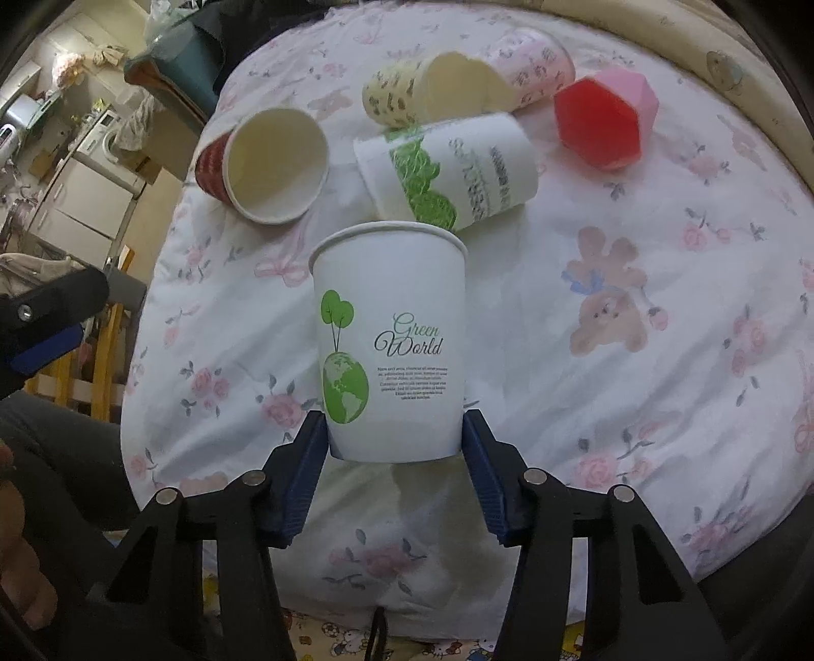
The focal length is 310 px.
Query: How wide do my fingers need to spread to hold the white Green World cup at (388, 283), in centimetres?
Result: 5.3 cm
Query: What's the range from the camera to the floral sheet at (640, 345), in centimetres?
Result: 11.6 cm
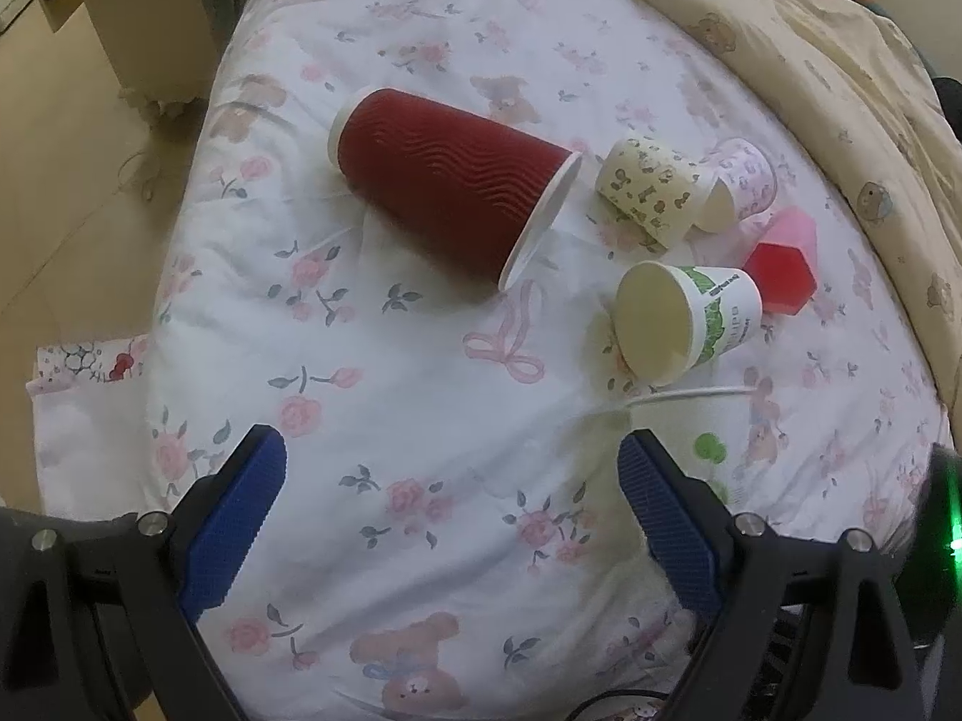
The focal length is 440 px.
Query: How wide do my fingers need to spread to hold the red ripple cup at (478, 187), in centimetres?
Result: 7.1 cm
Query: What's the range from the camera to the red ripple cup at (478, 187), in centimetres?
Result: 19.8 cm
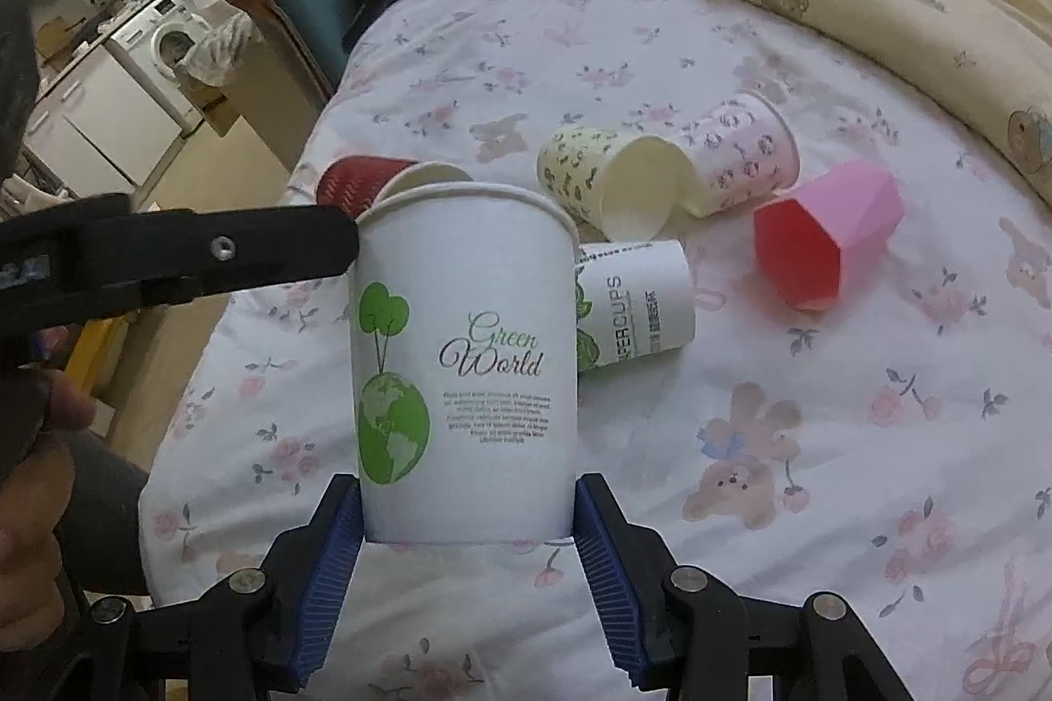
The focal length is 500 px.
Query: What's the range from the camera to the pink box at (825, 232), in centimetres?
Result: 18.4 cm
